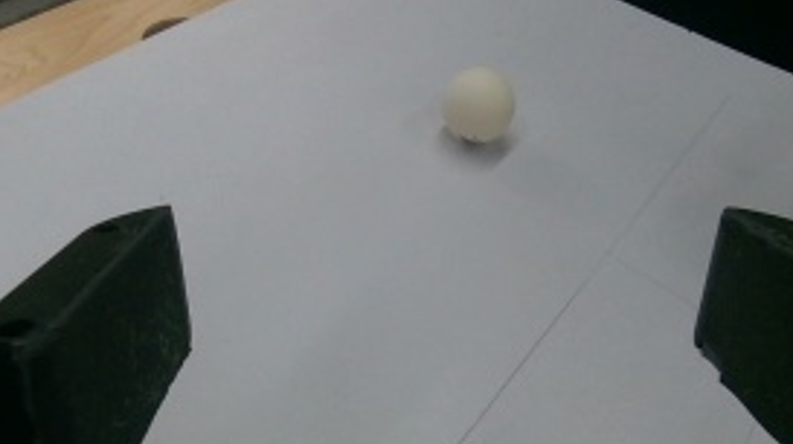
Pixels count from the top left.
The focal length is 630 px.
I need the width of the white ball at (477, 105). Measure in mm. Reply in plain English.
For the white ball at (477, 105), the width is 36 mm.
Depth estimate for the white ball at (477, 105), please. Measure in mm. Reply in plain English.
The z-distance from the camera to the white ball at (477, 105) is 329 mm.
